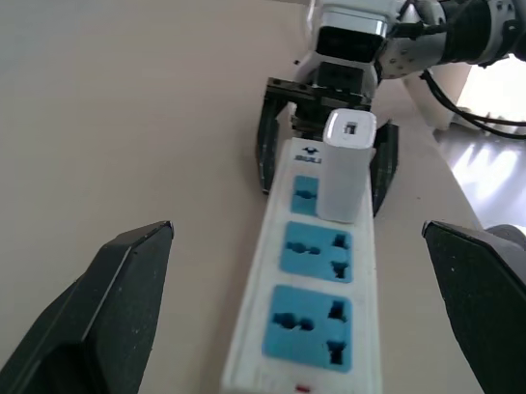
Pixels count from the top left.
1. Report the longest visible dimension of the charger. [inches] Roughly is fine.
2 in.
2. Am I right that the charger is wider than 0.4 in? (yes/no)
Yes.
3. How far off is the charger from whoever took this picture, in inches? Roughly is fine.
7 in.
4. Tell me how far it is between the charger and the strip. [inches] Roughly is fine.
3 in.
